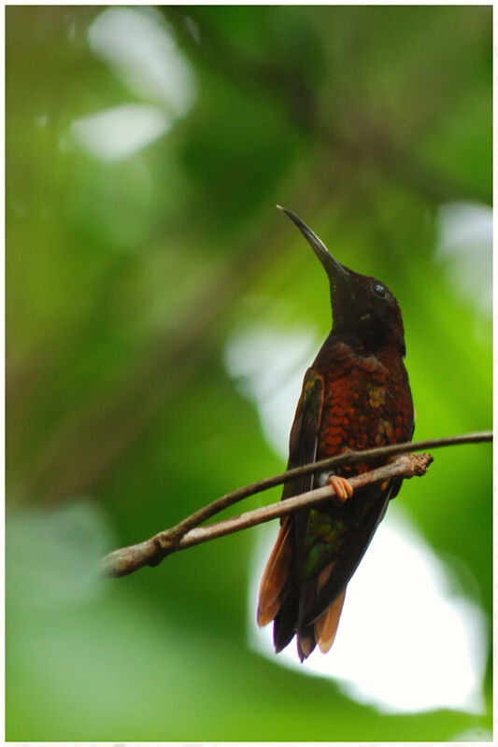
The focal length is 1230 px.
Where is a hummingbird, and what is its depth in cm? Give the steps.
Location: (332, 429)
Endpoints: (302, 657), (369, 276)
Size in the image = √((369 − 302)² + (657 − 276)²) = 387 px
Physical size ≈ 10.9 cm
Distance from the camera = focal length × physical size ÷ size in the image = 1230 × 10.9 ÷ 387 = 34.6 cm
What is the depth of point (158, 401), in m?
0.293
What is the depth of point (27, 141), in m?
0.321
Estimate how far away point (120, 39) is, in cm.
34.0
